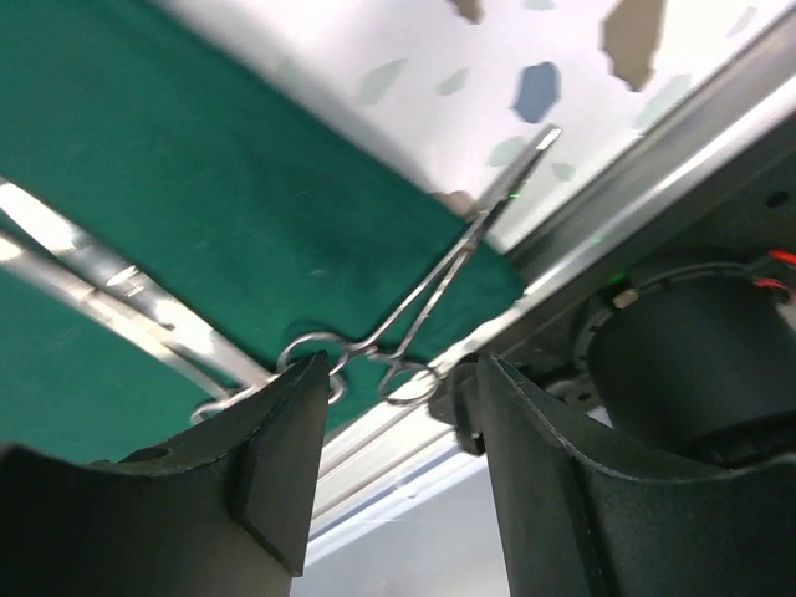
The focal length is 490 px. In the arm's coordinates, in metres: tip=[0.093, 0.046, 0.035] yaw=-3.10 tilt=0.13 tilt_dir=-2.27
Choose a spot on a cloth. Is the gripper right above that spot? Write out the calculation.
Cloth: at (271, 224)
Where the gripper would land: (396, 298)
Gap right in the image: about -0.036 m
Gap up in the image: about 0.035 m
Image right, in the arm's axes = (cos(yaw), sin(yaw)) = (cos(-3.10), sin(-3.10)) = (-0.999, -0.042)
Image up, in the arm's axes = (-sin(yaw), cos(yaw)) = (0.042, -0.999)
Move = gap right * image right + gap up * image up = -0.036 * (-0.999, -0.042) + 0.035 * (0.042, -0.999) = (0.037, -0.033) m
Target = tip + move = (0.093, 0.046) + (0.037, -0.033) = (0.130, 0.013) m
Length of the move = sqrt(0.037^2 + (-0.033)^2) = 0.050 m
Lined up (within 0.02 m)? 0.050 >= 0.02, so no
